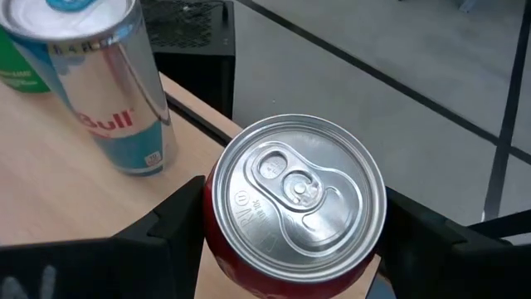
- Give the fingertip-relative position of the slim can at (80, 37), gripper frame. Report lengths in m.
= 0.085 left, 0.060 up, 0.017 forward
- From the jaws, how far left or right is the green can at (19, 75), in m?
= 0.206 left
- After going 0.24 m forward, am I still short of the green can at (19, 75)? Return a boolean.
= False
